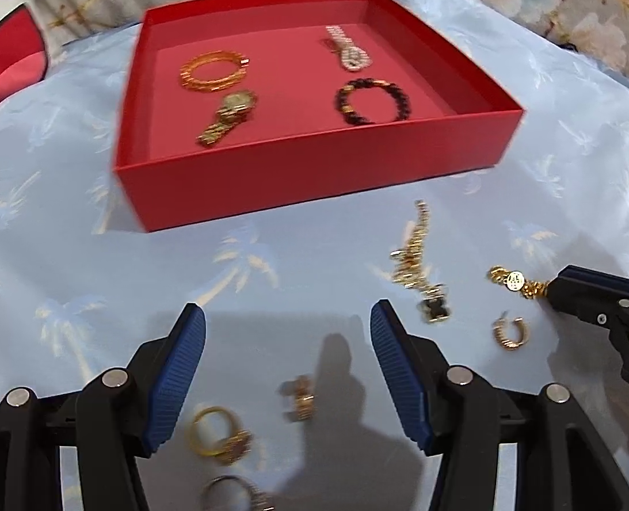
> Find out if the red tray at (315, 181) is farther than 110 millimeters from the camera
Yes
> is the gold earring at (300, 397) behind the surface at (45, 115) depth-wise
No
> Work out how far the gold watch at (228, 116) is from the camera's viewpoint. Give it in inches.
8.5 inches
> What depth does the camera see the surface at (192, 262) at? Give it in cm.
16.7 centimeters
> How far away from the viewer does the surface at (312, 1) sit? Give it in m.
0.298 meters
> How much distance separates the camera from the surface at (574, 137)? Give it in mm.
258 millimeters
